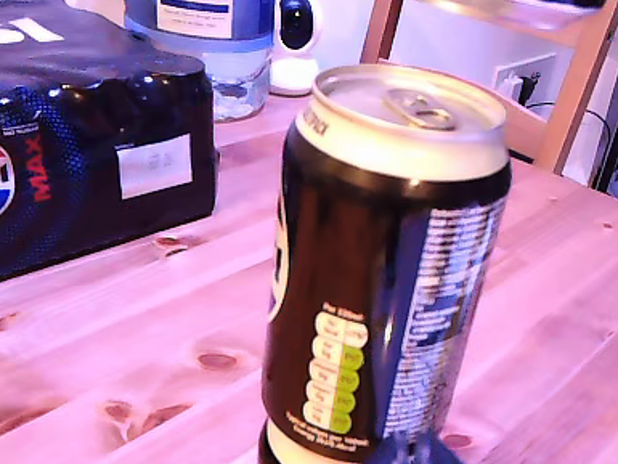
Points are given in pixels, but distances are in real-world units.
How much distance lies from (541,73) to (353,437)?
5.042 feet

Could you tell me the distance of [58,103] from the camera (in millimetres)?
495

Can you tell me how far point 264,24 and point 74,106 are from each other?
1.064ft

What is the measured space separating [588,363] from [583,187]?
1.052 ft

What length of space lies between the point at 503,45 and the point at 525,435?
1168 mm

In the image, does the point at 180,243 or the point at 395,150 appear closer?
the point at 395,150

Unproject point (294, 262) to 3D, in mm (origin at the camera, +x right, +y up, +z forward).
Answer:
(-4, -9, 205)

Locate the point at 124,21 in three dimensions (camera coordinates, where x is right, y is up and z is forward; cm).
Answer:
(-18.7, 21.4, 79.6)

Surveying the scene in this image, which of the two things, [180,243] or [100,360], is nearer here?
[100,360]

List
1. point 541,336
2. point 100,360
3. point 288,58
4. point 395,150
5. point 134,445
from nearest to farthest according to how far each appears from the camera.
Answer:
1. point 395,150
2. point 134,445
3. point 100,360
4. point 541,336
5. point 288,58

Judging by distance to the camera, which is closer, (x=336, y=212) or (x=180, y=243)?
(x=336, y=212)

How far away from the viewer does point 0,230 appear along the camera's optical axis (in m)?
0.49

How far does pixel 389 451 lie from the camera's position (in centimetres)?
11.6

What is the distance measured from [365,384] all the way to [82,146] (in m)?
0.36

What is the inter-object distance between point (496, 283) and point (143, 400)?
0.29 metres

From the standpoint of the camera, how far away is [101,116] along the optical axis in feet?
1.69

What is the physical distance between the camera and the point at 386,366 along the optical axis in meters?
0.21

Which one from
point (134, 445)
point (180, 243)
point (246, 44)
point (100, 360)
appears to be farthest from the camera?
point (246, 44)

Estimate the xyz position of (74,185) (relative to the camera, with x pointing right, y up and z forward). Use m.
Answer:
(-0.156, 0.030, 0.515)

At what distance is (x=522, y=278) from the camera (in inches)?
22.60

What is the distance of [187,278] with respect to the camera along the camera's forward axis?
1.737ft

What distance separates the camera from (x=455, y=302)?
202 millimetres

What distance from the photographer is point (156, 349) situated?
45.6 cm
